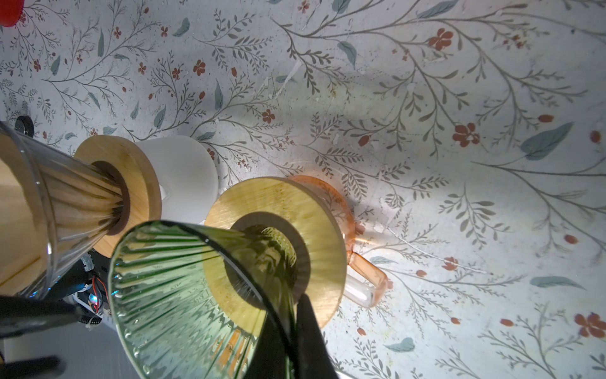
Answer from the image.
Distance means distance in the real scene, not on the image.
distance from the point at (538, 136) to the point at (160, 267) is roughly 0.269 m
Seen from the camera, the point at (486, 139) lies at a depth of 0.170 m.
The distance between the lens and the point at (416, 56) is 0.180 m.
